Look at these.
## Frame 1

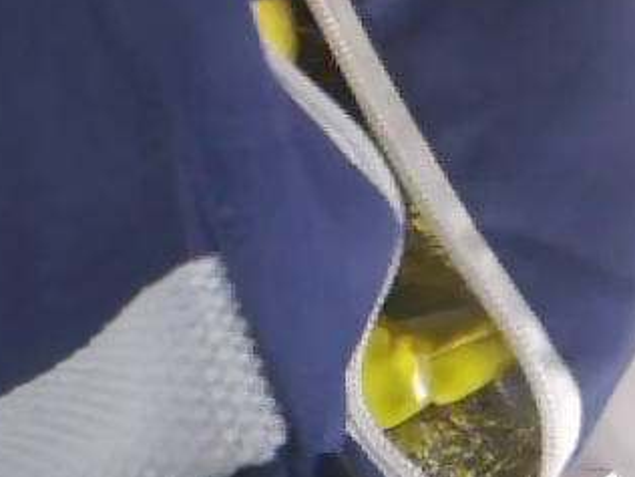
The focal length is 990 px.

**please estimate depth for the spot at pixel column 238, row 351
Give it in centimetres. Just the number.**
10.0

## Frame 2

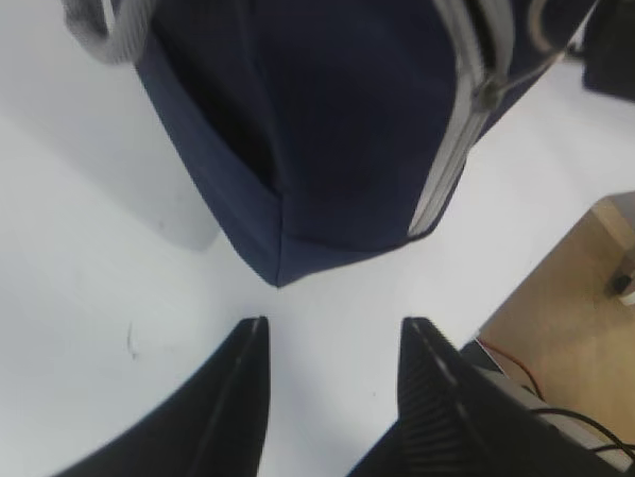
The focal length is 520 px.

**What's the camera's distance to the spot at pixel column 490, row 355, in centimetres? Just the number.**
108.1

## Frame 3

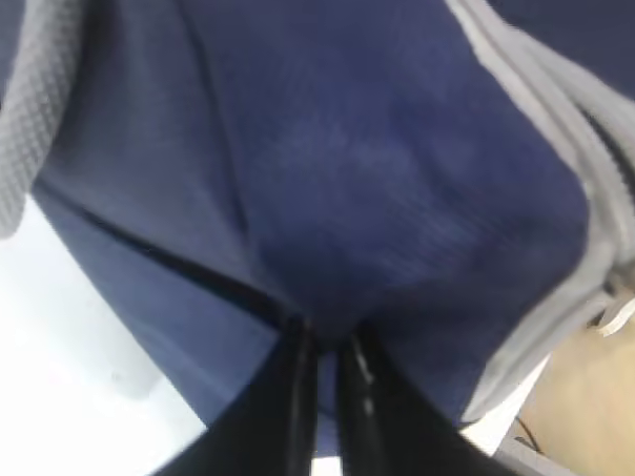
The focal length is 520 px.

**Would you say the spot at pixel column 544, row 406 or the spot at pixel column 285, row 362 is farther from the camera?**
spot at pixel column 544, row 406

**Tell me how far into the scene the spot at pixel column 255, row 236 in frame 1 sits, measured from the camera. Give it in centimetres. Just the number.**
10.3

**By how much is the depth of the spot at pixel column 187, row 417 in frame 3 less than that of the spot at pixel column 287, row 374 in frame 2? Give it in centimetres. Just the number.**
6.5

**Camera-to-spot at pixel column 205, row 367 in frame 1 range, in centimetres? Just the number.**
10.0

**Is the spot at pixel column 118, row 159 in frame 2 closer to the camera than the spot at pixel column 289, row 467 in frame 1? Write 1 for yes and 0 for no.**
0

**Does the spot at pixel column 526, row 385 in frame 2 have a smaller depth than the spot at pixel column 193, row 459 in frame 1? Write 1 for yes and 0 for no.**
0

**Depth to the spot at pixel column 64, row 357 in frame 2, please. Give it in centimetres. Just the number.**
31.4

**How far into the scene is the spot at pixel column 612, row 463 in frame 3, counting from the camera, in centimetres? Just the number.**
121.8

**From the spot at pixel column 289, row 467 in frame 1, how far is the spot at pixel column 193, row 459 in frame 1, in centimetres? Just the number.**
1.0

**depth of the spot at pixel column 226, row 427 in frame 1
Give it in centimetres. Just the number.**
9.9

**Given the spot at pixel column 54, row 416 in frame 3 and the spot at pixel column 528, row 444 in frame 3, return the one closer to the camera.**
spot at pixel column 54, row 416 in frame 3

